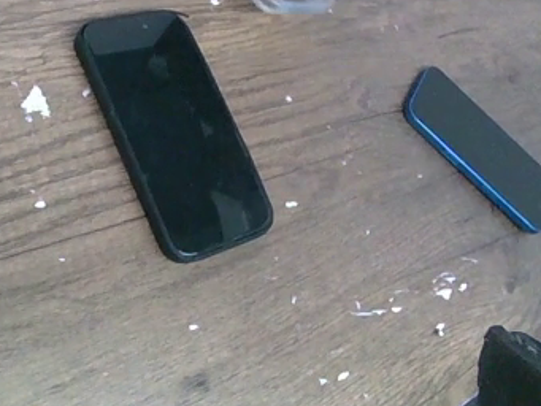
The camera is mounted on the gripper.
the black phone case seen at (100, 89) distance from fingertips	27.0 centimetres
